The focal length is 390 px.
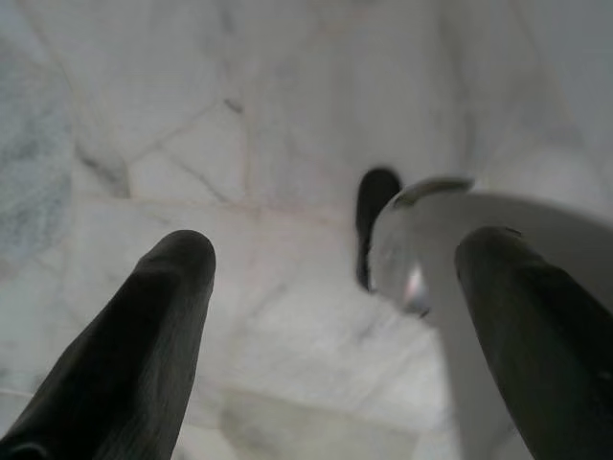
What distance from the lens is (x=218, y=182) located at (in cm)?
59.6

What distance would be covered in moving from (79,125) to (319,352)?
516 mm

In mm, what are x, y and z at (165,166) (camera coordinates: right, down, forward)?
(-225, -96, 597)

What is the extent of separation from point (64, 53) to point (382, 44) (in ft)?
1.551

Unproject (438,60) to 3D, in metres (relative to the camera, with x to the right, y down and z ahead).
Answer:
(0.181, -0.241, 0.556)

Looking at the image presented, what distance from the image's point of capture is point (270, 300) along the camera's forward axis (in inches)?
24.31

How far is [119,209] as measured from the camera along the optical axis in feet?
2.005

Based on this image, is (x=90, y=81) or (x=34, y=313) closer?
(x=90, y=81)

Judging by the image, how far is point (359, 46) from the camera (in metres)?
0.557

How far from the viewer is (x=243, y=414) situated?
652 mm

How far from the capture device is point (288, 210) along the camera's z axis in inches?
23.46

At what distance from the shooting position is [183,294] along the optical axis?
0.076m

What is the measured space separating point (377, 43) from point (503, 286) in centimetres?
55.2

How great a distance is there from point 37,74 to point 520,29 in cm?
71.2

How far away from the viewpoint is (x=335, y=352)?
2.051 feet

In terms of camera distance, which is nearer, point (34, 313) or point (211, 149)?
point (211, 149)

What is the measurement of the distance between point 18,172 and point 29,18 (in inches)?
9.08

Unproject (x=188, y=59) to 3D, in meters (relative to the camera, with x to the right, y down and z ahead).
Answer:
(-0.182, -0.249, 0.571)

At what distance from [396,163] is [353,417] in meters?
0.417

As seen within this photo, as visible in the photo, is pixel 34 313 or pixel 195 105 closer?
pixel 195 105

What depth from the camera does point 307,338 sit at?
2.048 feet
